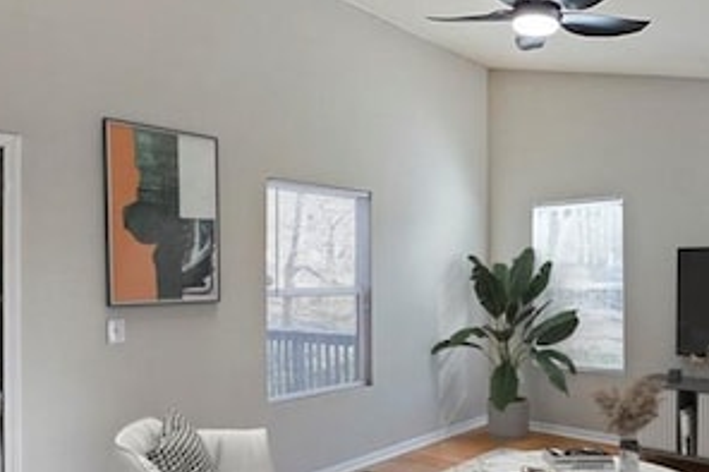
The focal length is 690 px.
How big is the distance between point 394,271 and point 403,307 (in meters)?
0.30

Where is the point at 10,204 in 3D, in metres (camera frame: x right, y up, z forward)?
(-1.53, 0.12, 3.26)

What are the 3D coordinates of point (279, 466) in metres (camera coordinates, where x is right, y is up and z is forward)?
(-0.47, -1.48, 4.35)

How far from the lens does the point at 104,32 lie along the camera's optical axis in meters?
3.64

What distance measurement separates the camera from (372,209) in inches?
200

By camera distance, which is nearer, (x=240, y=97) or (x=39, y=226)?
(x=39, y=226)

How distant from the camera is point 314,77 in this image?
467 cm

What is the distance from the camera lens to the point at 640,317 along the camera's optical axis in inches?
208

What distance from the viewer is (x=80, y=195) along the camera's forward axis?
3510 millimetres

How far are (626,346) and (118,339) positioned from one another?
12.6ft

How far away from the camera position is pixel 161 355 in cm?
379

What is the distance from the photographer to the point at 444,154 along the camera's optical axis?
5747 mm

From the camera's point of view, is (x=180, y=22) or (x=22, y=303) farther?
(x=180, y=22)

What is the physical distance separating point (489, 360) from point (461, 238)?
1149 millimetres

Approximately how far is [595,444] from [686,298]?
1.40 m

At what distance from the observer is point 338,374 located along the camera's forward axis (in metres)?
4.93

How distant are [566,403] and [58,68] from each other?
14.8 feet

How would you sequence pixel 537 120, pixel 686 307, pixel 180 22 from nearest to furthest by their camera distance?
1. pixel 180 22
2. pixel 686 307
3. pixel 537 120

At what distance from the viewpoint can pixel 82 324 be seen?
3475 mm

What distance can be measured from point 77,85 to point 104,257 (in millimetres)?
841

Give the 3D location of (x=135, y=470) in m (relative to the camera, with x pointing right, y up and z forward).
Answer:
(-0.84, -0.92, 2.68)

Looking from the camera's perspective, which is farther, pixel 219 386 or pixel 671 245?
pixel 671 245

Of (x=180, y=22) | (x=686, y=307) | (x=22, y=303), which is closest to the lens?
(x=22, y=303)
